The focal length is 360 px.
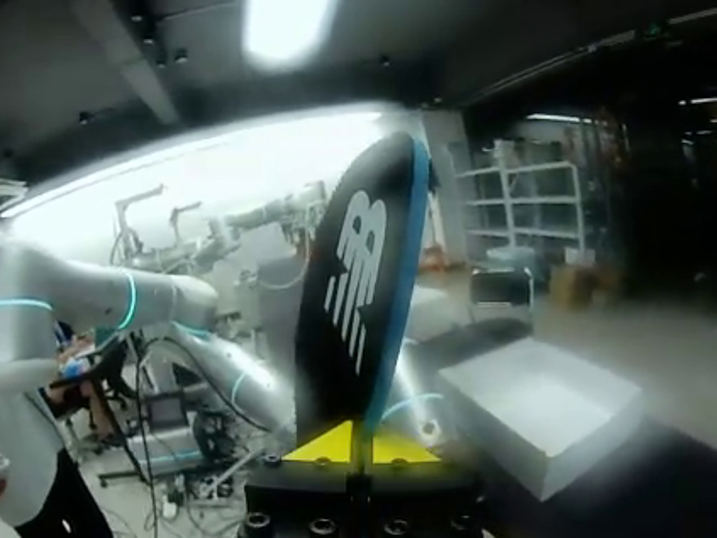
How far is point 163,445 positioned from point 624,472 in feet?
6.702

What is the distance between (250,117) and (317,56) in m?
1.234

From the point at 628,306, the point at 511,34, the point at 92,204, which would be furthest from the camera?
the point at 92,204

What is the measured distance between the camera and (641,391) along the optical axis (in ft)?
1.577

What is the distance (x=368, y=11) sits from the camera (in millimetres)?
2996

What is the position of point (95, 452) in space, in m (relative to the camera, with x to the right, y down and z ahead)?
(-2.023, 1.342, 1.907)

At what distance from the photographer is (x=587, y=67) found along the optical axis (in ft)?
9.881

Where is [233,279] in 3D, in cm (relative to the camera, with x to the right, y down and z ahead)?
(-154.9, 11.1, 423.2)

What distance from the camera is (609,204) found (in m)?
2.910

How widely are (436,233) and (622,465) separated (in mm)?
4760

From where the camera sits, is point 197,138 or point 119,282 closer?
point 119,282

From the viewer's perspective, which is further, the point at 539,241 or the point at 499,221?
the point at 499,221

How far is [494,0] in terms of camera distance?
2.665 m

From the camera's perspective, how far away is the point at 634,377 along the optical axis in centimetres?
169.6

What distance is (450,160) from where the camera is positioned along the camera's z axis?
5029 millimetres

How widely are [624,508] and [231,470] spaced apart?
185.1cm

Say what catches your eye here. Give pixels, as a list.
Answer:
- insole (361, 291)

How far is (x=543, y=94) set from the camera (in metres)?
4.040
